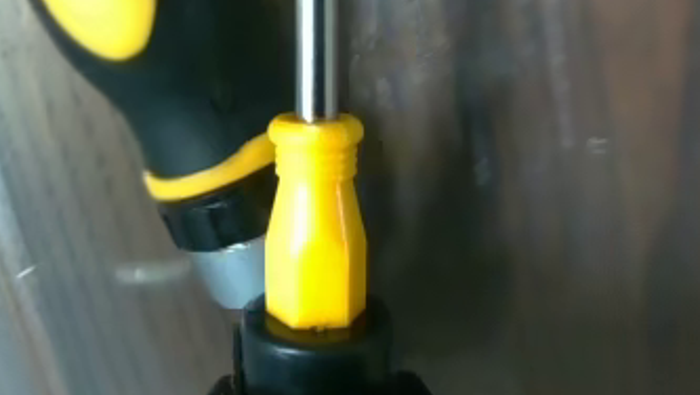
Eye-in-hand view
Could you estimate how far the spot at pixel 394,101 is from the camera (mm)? Approx. 108 millimetres
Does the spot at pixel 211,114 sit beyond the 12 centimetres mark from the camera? No
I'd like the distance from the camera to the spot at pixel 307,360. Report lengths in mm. Approx. 81 millimetres
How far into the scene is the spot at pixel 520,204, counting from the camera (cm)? Approx. 11.2 centimetres
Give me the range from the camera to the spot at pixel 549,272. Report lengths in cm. Approx. 11.6 centimetres
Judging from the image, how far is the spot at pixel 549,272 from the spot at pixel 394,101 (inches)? Approx. 1.5 inches
